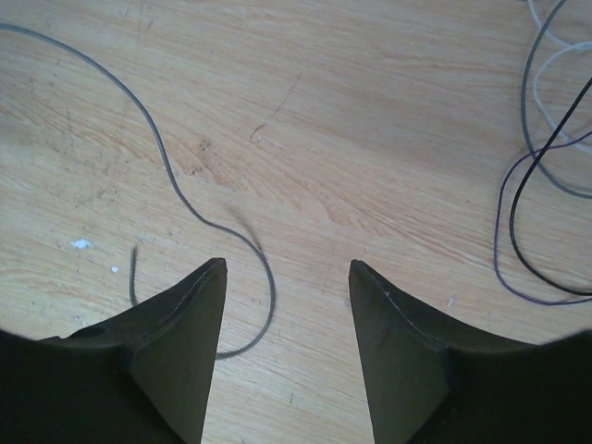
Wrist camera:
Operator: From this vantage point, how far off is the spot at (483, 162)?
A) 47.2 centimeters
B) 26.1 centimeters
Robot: B)
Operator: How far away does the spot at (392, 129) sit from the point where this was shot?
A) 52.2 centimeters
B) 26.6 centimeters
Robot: B)
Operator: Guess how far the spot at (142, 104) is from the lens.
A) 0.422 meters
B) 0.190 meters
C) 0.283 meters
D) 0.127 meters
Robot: C)
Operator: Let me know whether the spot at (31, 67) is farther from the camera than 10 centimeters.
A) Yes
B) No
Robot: A)
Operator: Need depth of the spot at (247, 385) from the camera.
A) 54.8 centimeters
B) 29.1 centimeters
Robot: B)
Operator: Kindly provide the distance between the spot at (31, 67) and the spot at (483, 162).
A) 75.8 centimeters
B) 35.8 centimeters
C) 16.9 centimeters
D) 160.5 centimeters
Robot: B)
